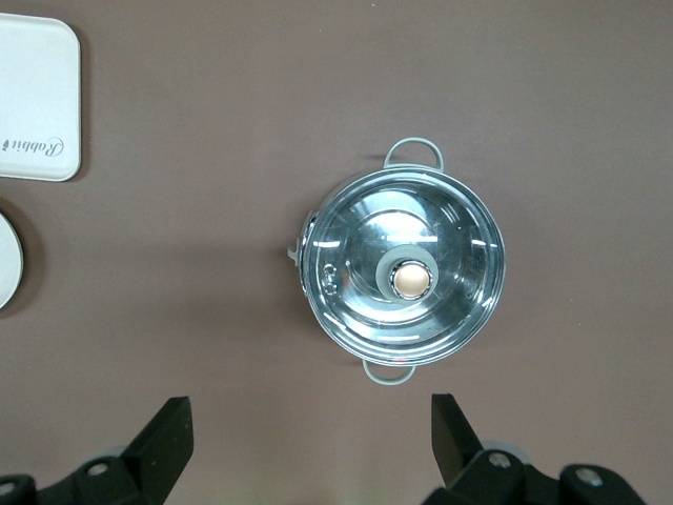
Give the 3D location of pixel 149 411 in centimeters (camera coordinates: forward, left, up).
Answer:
(64.4, 30.2, -25.2)

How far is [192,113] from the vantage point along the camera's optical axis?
582mm

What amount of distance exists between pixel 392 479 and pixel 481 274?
38.9 centimetres

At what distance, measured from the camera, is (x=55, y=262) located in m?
0.611

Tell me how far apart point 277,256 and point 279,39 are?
1.010ft

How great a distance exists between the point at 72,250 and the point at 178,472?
59.3 cm

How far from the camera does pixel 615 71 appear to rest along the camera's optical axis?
1.885 feet

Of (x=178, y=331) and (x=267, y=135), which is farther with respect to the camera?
(x=178, y=331)

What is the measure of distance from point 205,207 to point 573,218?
54.9cm

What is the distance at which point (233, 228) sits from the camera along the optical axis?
0.606 m

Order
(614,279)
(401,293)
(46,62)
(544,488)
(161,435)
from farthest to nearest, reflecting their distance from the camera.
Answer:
(614,279), (46,62), (401,293), (161,435), (544,488)

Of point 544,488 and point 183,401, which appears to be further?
point 183,401

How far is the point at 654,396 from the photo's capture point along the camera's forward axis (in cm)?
64.6

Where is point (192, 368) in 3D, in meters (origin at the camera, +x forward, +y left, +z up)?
(0.635, 0.229, -0.179)

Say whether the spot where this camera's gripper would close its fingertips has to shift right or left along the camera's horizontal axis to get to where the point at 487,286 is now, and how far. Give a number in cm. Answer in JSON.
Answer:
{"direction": "right", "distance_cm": 19.3}

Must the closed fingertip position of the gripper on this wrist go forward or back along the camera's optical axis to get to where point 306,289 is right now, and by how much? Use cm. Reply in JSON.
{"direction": "forward", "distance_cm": 32.7}

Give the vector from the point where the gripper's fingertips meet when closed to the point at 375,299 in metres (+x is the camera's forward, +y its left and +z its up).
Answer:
(0.384, -0.060, -0.001)

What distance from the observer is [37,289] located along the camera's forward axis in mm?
617

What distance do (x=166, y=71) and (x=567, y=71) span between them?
57.0 cm

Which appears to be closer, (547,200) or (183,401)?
(183,401)

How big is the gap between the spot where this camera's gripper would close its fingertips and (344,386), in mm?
500

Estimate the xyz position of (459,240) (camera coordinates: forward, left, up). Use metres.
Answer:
(0.540, -0.159, 0.018)

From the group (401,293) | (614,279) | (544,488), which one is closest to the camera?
(544,488)

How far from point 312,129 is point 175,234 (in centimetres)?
25.6

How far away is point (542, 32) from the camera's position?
0.568 meters

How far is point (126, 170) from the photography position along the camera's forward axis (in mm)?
593

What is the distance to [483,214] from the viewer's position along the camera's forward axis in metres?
0.477
